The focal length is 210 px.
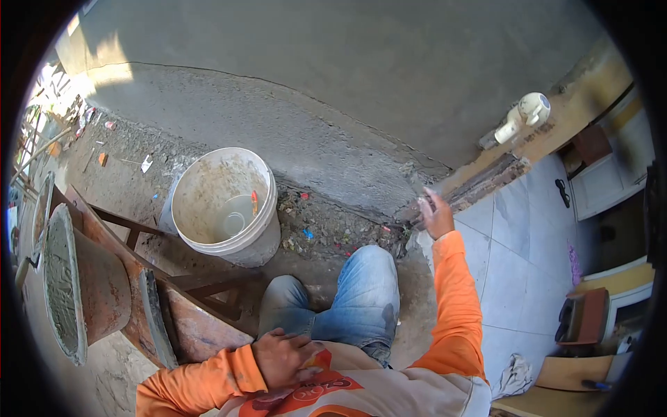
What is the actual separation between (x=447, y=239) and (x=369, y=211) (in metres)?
0.48

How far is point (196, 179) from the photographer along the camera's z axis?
0.57 meters

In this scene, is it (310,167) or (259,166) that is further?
(310,167)

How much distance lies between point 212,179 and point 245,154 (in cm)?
16.1

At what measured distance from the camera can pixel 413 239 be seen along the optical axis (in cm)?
78.4

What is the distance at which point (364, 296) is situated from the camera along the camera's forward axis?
1.598 ft

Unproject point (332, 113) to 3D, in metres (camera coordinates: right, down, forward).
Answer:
(-0.009, -0.222, 0.433)

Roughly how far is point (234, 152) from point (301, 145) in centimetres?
20.8

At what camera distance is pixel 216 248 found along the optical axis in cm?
44.7

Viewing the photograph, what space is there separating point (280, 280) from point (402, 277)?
0.42 meters

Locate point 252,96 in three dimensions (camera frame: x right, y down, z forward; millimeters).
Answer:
(-214, -299, 452)

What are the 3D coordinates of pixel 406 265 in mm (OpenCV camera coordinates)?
(254, 187, 731)

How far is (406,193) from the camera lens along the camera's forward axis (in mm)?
626

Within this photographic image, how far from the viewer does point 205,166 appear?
1.855ft

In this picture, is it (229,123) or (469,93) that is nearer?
(469,93)

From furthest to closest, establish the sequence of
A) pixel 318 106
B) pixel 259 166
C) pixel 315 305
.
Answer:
1. pixel 315 305
2. pixel 259 166
3. pixel 318 106

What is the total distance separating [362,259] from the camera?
1.824 feet

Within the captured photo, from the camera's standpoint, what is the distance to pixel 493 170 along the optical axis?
374 mm

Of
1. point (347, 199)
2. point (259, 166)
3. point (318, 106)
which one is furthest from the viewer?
point (347, 199)

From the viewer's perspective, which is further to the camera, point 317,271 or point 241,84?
point 317,271

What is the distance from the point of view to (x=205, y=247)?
17.35 inches

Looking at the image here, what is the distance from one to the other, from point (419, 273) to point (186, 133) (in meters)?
1.19

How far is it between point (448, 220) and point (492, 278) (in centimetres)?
64.3
